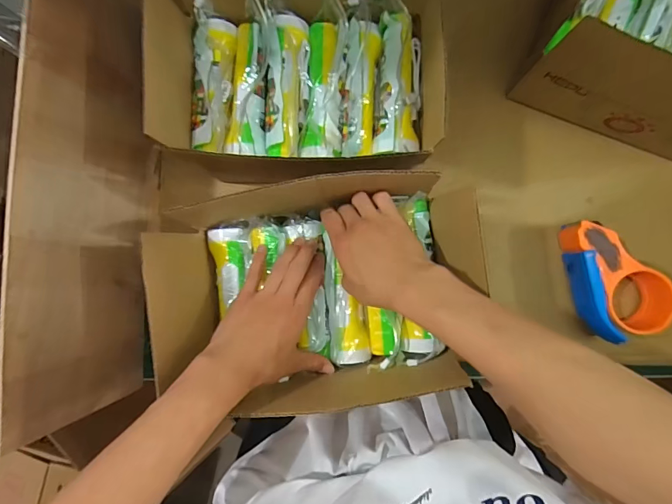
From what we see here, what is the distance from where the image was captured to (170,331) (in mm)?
403

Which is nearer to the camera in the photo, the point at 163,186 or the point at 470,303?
the point at 470,303

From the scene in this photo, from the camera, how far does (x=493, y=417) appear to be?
1.262ft

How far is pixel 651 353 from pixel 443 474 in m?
0.454

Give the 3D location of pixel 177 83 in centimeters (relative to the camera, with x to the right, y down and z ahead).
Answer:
(-17.2, -18.3, 44.3)

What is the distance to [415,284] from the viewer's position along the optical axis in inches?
13.42

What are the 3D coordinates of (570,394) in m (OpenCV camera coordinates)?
(0.151, 0.091, 0.261)

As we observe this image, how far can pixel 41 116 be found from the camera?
1.358ft

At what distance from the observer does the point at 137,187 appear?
22.72 inches

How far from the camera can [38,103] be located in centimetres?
41.0

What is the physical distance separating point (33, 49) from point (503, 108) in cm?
54.9

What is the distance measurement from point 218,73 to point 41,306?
0.316 meters

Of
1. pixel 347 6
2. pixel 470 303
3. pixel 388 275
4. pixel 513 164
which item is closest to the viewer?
pixel 470 303

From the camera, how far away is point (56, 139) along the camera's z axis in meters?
0.434

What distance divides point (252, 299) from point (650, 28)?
50.0 centimetres

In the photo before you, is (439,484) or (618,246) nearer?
(439,484)

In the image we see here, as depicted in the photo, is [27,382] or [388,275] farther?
[27,382]

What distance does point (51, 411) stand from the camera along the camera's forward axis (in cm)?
43.3

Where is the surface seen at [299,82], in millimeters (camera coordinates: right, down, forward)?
(-43, -196, 472)

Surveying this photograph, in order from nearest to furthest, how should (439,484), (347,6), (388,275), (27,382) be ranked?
(439,484) → (388,275) → (27,382) → (347,6)

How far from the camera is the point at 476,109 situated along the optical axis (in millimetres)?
560

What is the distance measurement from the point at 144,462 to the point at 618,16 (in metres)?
0.623

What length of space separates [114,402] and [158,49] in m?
0.420
